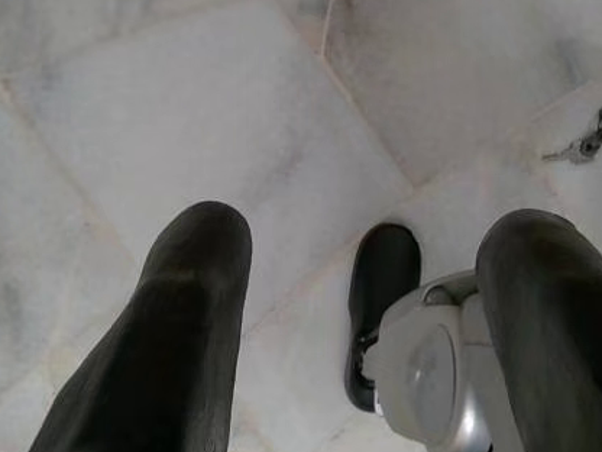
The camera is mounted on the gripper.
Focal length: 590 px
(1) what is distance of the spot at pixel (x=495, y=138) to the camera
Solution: The spot at pixel (x=495, y=138) sits about 62.3 centimeters away.
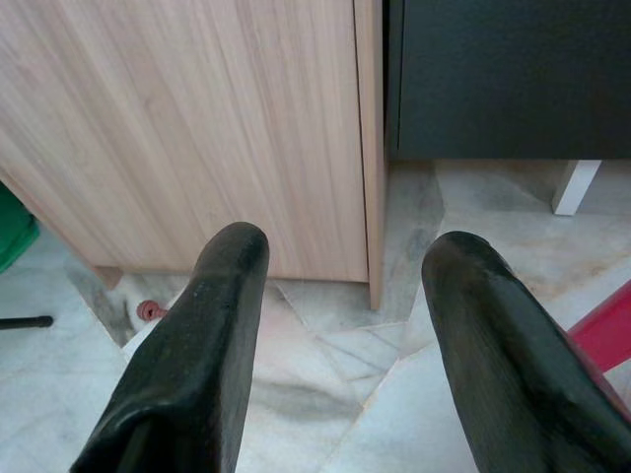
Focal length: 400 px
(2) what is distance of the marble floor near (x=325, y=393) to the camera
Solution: The marble floor near (x=325, y=393) sits about 66.9 centimeters away.
